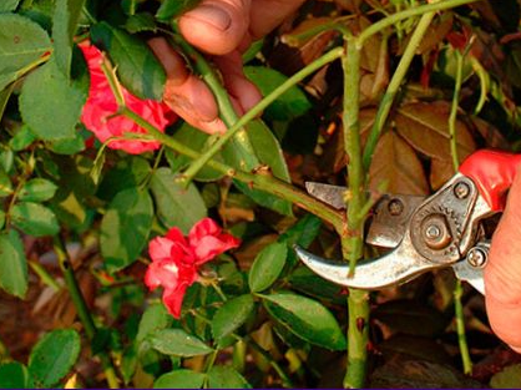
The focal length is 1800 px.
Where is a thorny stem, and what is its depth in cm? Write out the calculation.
Pixel: (354, 218)
Opposite edges: (349, 36), (357, 388)
Size in pixels = sqrt((357 - 349)**2 + (388 - 36)**2) = 352 px
True size ~ 16.6 cm
Distance = focal length * true size / size in pixels = 1800 * 16.6 / 352 = 84.9 cm
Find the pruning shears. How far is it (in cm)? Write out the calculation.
Pixel: (425, 227)
Opposite edges: (315, 272), (515, 175)
Size in pixels = sqrt((515 - 315)**2 + (272 - 175)**2) = 222 px
True size ~ 10.6 cm
Distance = focal length * true size / size in pixels = 1800 * 10.6 / 222 = 85.9 cm
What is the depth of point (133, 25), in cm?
81.6
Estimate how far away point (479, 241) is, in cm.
86.5
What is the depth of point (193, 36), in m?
0.82
